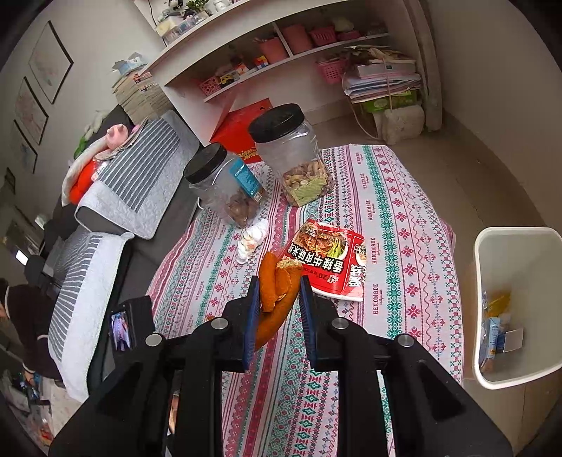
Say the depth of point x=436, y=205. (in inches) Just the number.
21.4

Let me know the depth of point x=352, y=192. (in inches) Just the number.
14.5

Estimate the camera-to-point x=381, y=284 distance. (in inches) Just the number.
10.0

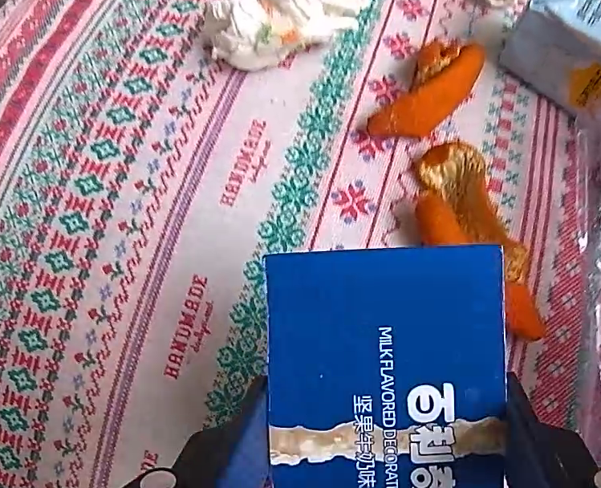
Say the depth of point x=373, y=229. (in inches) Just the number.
7.8

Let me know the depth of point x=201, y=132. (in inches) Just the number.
8.5

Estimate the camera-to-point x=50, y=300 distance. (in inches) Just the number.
7.7

